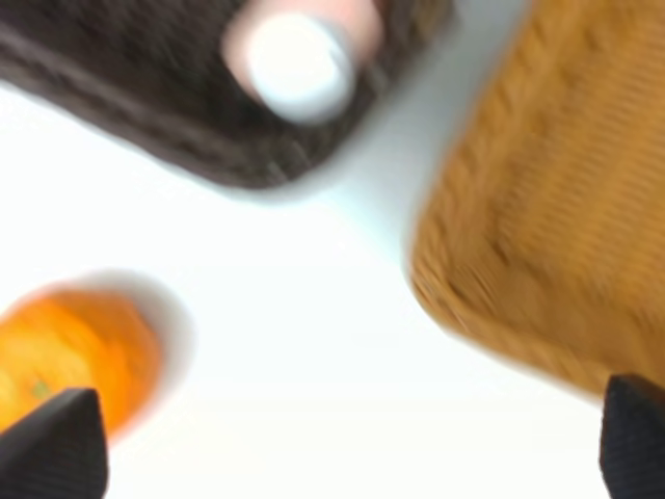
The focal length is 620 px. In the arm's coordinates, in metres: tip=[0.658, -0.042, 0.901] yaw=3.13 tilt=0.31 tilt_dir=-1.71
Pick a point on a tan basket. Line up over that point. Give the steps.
Tan basket: pixel (540, 230)
Going straight down, the gripper lands at: (325, 291)
Offset right in the image ≈ 0.096 m
Offset up in the image ≈ 0.027 m
Image right, in the arm's axes = (cos(yaw), sin(yaw)) = (cos(3.13), sin(3.13)) = (-1.000, 0.012)
Image up, in the arm's axes = (-sin(yaw), cos(yaw)) = (-0.012, -1.000)
Move = offset right · image right + offset up · image up = 0.096 · (-1.000, 0.012) + 0.027 · (-0.012, -1.000) = (-0.096, -0.026) m
New position = tip + move = (0.658, -0.042) + (-0.096, -0.026) = (0.562, -0.068) m
Length of the move = √((-0.096)² + (-0.026)²) = 0.099 m
Already lined up (within 0.02 m)? 0.099 ≥ 0.02, so no
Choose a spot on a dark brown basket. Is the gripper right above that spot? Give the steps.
Dark brown basket: pixel (126, 94)
Going straight down, the gripper lands at: (325, 291)
Offset right in the image ≈ -0.065 m
Offset up in the image ≈ 0.074 m
Image right, in the arm's axes = (cos(yaw), sin(yaw)) = (cos(3.13), sin(3.13)) = (-1.000, 0.012)
Image up, in the arm's axes = (-sin(yaw), cos(yaw)) = (-0.012, -1.000)
Move = offset right · image right + offset up · image up = -0.065 · (-1.000, 0.012) + 0.074 · (-0.012, -1.000) = (0.064, -0.075) m
New position = tip + move = (0.658, -0.042) + (0.064, -0.075) = (0.722, -0.117) m
Length of the move = √(0.064² + (-0.075)²) = 0.099 m
Lined up (within 0.02 m)? 0.099 ≥ 0.02, so no
